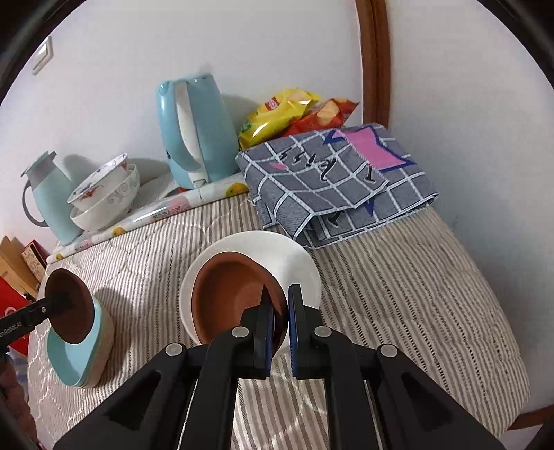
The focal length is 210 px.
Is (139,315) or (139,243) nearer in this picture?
(139,315)

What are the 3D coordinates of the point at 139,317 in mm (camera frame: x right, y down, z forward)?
(-185, 106, 219)

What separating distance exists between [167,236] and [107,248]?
15.8cm

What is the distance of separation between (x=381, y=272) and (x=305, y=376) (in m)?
0.195

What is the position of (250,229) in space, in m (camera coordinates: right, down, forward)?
(-0.042, -0.009, 0.296)

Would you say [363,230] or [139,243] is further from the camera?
[139,243]

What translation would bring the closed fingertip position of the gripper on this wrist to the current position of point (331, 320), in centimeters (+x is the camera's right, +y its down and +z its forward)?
(4.9, 4.9, 6.9)

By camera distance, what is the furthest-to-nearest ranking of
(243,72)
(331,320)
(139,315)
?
1. (243,72)
2. (139,315)
3. (331,320)

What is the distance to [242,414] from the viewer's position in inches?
5.60

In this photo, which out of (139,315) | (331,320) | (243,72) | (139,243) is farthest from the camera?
(243,72)

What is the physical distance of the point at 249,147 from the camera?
0.379 m

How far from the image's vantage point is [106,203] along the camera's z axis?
0.290 m

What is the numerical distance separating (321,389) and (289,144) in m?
0.314

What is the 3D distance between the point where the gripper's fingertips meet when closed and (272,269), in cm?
7.6

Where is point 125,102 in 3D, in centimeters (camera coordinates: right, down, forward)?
(-35.5, -30.3, 31.4)

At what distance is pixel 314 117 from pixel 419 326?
1.154ft

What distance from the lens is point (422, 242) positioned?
0.244 m

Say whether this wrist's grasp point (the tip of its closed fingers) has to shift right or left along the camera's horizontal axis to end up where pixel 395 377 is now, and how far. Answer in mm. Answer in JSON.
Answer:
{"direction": "right", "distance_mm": 34}

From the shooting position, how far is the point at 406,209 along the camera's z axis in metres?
0.263

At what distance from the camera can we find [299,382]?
0.161 metres

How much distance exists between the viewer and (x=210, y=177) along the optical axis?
0.350 m

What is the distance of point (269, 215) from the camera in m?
0.282

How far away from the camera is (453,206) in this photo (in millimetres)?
336

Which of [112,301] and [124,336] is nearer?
[124,336]

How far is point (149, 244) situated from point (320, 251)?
26.9 cm

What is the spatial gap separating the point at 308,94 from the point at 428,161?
29.8 cm

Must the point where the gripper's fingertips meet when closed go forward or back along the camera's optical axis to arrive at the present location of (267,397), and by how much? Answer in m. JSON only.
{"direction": "forward", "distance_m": 0.025}
